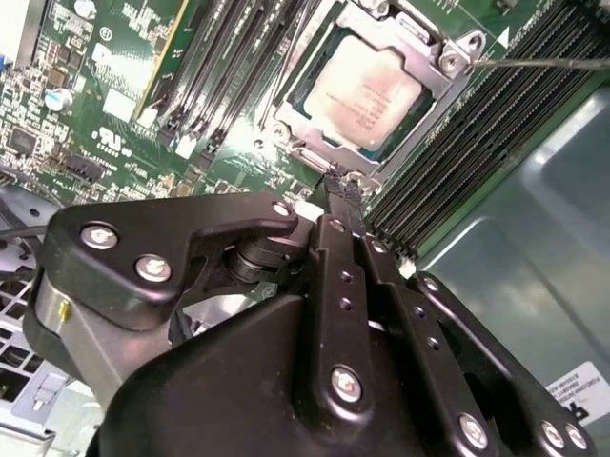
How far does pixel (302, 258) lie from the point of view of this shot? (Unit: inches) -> About 4.5 in
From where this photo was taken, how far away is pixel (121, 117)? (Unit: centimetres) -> About 18.6 cm
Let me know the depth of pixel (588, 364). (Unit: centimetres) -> About 12.6 cm
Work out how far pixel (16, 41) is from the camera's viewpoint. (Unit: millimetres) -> About 160 mm
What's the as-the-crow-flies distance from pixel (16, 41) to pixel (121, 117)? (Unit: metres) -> About 0.049 m
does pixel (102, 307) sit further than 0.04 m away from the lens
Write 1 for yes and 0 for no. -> 1
